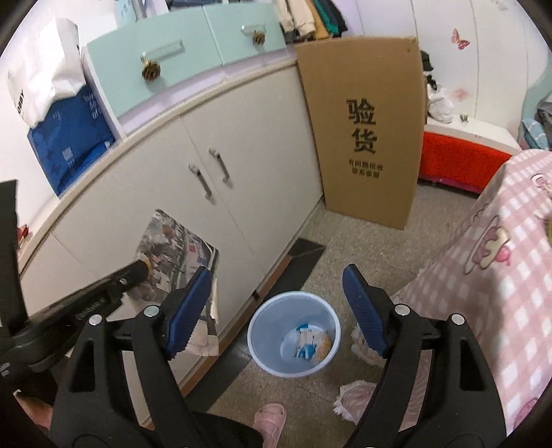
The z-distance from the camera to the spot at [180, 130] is 42.5 centimeters.
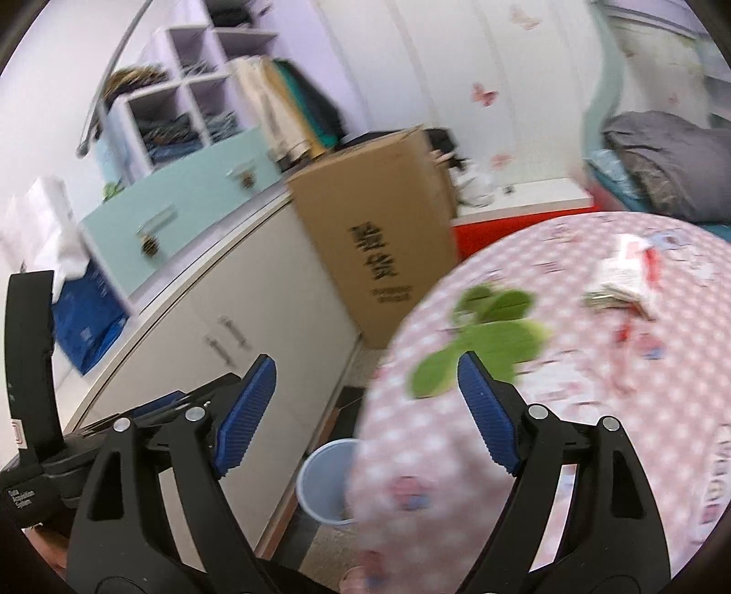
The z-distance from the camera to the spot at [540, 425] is 6.4 centimeters.
